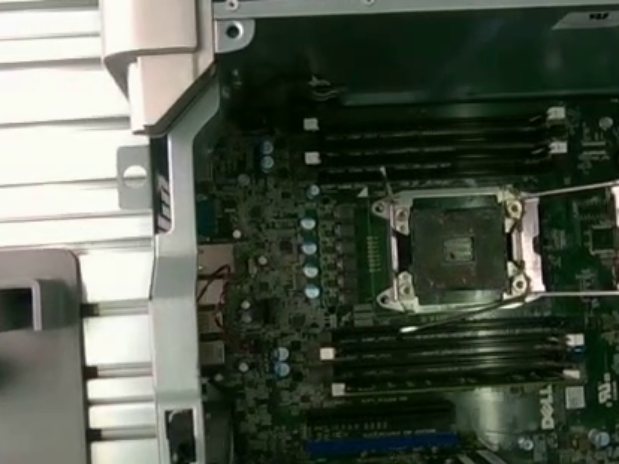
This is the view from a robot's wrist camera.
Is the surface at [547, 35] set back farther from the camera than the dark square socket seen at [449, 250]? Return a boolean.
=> False
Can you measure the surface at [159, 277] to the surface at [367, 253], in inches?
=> Just about 7.0 inches.
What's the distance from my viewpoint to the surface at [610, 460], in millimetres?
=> Depth: 373 millimetres.
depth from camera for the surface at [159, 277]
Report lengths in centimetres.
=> 21.2 centimetres, roughly.
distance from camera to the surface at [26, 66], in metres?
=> Maybe 0.374 metres.
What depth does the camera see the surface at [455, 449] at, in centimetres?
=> That's 34.2 centimetres.
